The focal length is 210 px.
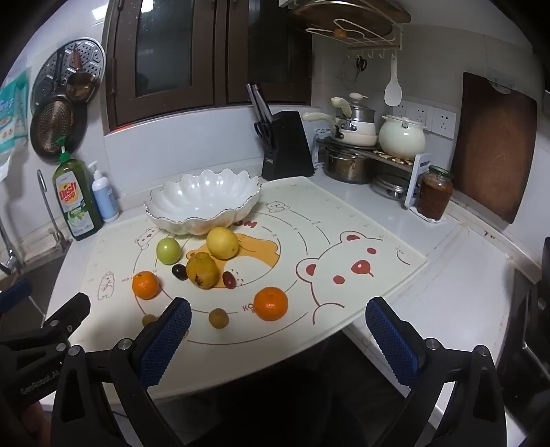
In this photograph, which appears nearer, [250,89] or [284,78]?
[250,89]

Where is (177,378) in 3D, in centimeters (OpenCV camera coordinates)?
(-11.9, 16.8, 19.1)

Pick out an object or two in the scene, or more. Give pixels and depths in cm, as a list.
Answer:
- knife block (287, 146): 61.4 cm

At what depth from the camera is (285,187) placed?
25.02 inches

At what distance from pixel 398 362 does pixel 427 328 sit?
0.863ft

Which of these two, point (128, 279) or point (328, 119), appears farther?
point (328, 119)

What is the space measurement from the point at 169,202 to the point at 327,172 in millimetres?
541

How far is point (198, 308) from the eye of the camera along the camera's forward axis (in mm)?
282

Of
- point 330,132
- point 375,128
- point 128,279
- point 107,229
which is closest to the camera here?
point 128,279

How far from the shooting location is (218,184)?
56.9cm

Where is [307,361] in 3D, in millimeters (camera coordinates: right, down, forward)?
(42, 175, 261)

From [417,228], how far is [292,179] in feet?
1.353

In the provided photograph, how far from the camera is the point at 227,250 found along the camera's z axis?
0.347 meters

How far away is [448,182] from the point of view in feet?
1.407

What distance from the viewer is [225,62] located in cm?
51.7

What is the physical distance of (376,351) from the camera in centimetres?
22.7

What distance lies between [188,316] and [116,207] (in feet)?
1.959

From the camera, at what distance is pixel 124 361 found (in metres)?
0.050
